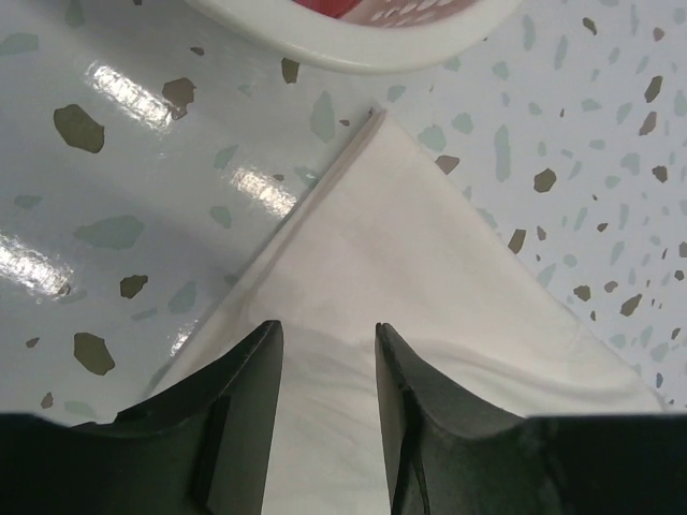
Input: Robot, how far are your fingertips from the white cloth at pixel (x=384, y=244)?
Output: about 0.084 m
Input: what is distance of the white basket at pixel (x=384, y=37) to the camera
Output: about 0.110 m
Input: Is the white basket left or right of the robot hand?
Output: right
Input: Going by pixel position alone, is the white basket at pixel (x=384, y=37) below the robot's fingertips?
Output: no
